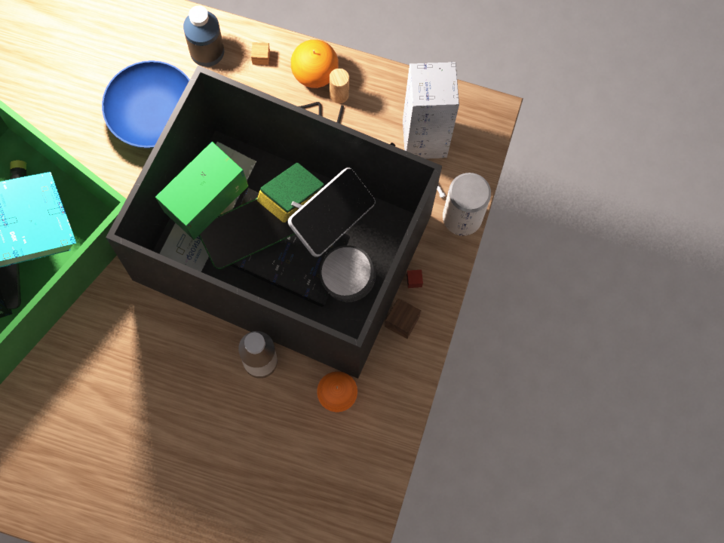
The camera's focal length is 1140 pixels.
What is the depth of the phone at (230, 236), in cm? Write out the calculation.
Actual size ≈ 11.8 cm
Edges: (205, 249), (274, 216)
Apparent size = √((274 − 205)² + (249 − 216)²) = 76 px
Depth = focal length × actual size ÷ apparent size = 1140 × 11.8 ÷ 76 = 177.0 cm
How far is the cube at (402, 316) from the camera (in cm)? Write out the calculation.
Actual size ≈ 4.9 cm
Edges: (395, 332), (409, 305)
Apparent size = √((409 − 395)² + (332 − 305)²) = 30 px
Depth = focal length × actual size ÷ apparent size = 1140 × 4.9 ÷ 30 = 186.2 cm
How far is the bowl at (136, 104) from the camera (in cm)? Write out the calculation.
Actual size ≈ 15.0 cm
Edges: (118, 138), (159, 61)
Apparent size = √((159 − 118)² + (138 − 61)²) = 87 px
Depth = focal length × actual size ÷ apparent size = 1140 × 15.0 ÷ 87 = 196.6 cm
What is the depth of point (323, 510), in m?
1.754
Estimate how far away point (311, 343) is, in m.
1.719
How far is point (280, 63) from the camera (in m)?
1.971
